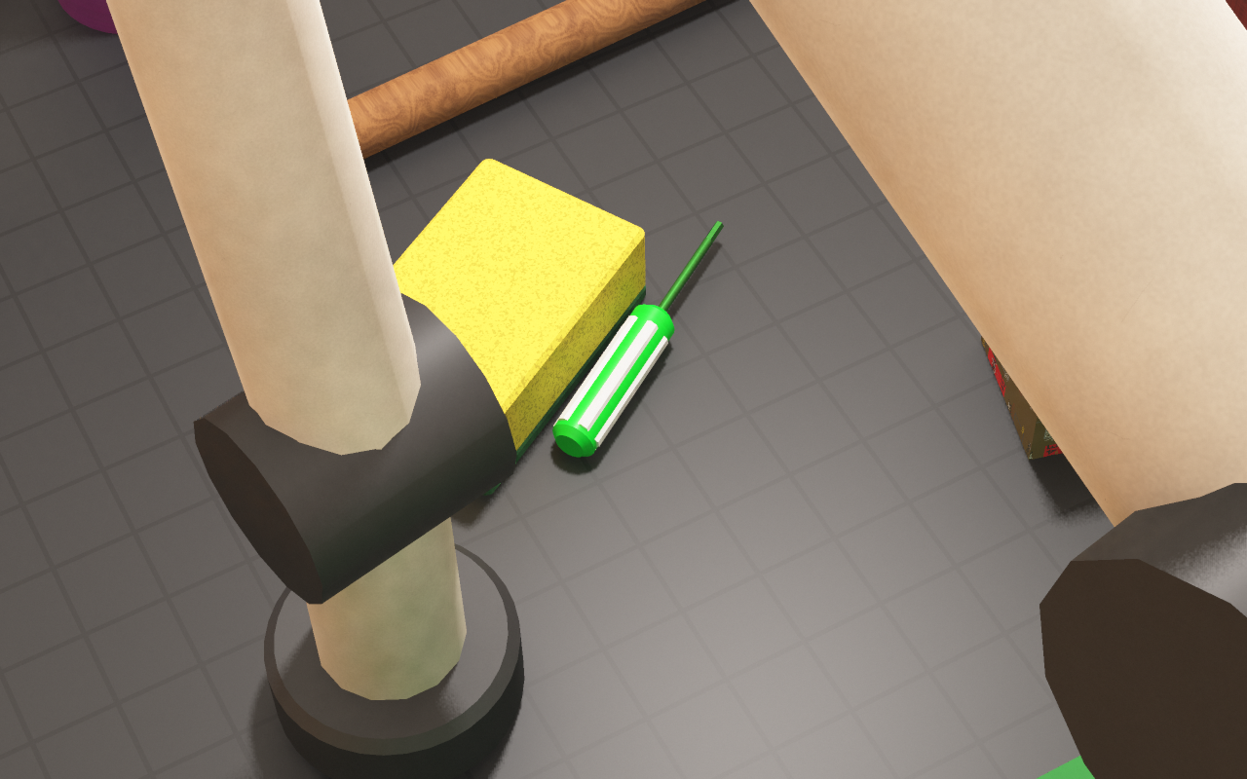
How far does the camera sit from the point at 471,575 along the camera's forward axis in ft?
2.824

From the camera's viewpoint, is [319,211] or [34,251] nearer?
[319,211]

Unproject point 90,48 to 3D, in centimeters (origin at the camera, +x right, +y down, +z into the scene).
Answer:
(-22.9, -14.6, 106.2)

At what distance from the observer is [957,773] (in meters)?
0.851

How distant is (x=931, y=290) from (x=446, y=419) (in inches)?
11.84

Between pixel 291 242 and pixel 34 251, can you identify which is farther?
pixel 34 251

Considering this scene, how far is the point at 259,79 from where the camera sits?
625 millimetres

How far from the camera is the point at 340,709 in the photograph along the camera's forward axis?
32.71 inches

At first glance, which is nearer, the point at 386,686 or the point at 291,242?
the point at 291,242

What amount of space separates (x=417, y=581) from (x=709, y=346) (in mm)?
219

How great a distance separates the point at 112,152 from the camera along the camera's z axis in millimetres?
1027

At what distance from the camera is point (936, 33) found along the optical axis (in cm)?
31.2

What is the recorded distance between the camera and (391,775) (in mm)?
837

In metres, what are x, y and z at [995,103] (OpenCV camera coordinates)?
(0.047, -0.036, 0.311)

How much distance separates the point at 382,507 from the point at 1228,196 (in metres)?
0.450

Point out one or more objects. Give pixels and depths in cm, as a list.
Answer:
- screwdriver (622, 368): 93.2 cm

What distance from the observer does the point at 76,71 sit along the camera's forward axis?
1.054 m

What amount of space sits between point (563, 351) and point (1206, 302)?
0.625 metres
